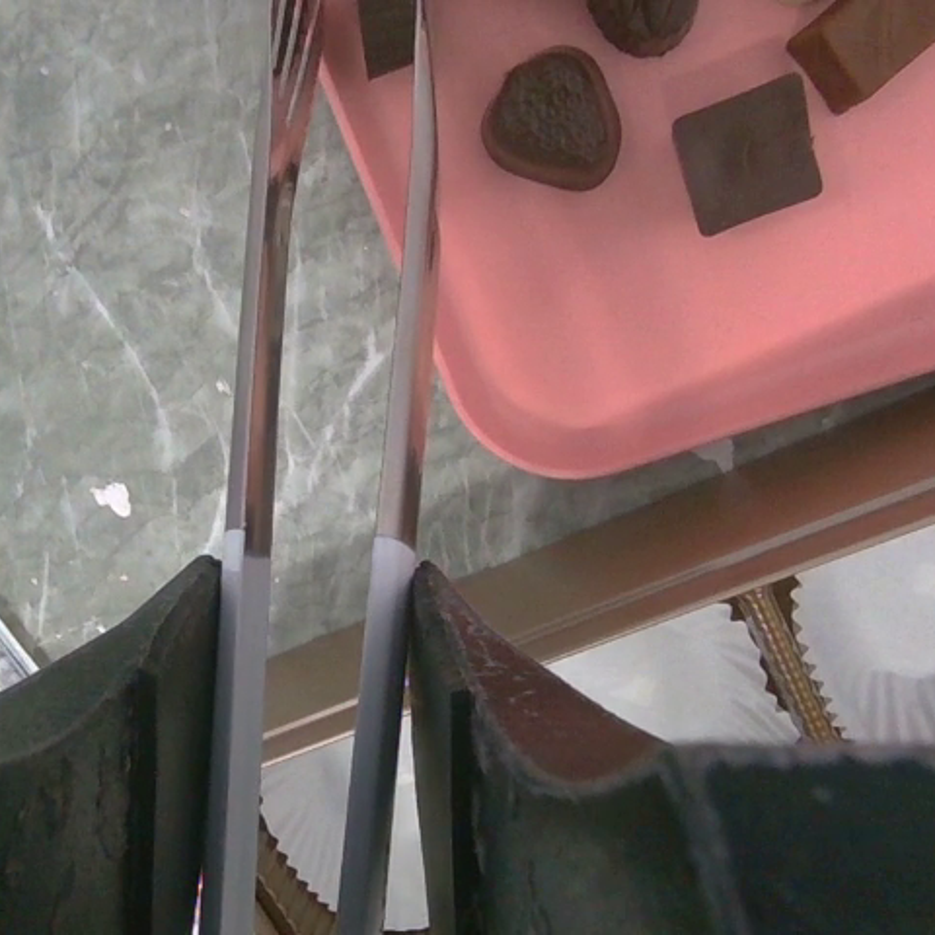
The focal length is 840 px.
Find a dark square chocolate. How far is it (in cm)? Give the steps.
Location: (743, 141)
Edge pixels: (729, 98), (771, 211)
Apparent size = √((771 − 729)² + (211 − 98)²) = 121 px
Real size ≈ 2.6 cm
Distance from the camera = focal length × real size / apparent size = 840 × 2.6 / 121 = 18.0 cm
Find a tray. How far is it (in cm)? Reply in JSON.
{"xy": [639, 336], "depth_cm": 21.7}
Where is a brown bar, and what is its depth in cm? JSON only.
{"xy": [863, 39], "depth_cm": 17.6}
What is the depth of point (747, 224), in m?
0.203
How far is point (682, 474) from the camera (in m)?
0.229
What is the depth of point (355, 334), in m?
0.234
